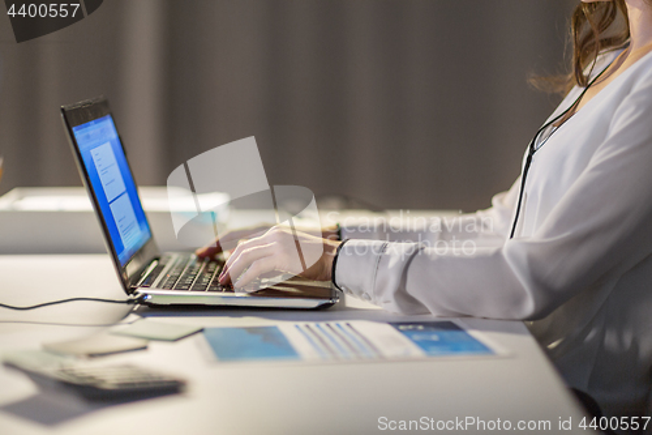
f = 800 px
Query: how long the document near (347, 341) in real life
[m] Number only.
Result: 0.294
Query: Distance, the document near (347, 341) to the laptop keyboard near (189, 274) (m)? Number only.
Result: 0.250
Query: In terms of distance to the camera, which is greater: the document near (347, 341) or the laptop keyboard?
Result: laptop keyboard
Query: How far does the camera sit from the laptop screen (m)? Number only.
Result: 0.941
